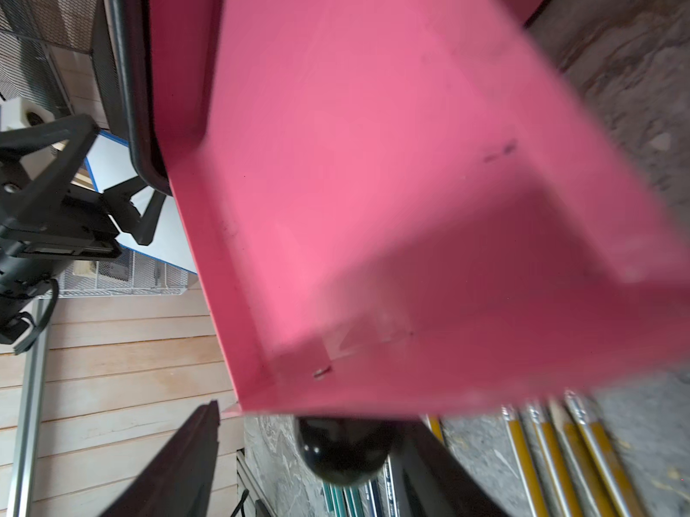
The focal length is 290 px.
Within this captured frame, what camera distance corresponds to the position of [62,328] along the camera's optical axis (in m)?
0.568

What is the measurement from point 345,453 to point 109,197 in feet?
1.050

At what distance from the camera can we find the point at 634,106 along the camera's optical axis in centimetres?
13.1

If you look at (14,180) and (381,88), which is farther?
(14,180)

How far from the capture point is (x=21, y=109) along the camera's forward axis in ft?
0.667

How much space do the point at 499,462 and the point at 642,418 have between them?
71 mm

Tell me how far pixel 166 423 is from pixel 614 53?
85.3 cm

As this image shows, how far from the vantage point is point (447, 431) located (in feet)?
0.661

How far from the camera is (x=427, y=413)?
0.068 m

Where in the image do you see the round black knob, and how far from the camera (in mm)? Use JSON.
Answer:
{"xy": [340, 451], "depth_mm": 82}

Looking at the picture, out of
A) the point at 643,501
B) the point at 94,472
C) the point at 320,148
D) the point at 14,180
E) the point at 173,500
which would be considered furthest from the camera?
the point at 94,472

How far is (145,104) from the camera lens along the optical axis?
13.4 cm

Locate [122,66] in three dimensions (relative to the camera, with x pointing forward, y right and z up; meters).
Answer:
(0.115, -0.099, 0.080)

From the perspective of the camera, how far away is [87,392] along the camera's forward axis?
56.9 centimetres

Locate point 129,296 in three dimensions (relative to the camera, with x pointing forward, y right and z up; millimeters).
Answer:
(648, -533, -88)

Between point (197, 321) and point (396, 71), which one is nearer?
point (396, 71)

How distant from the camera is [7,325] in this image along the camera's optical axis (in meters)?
0.224

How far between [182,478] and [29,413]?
78.6 cm
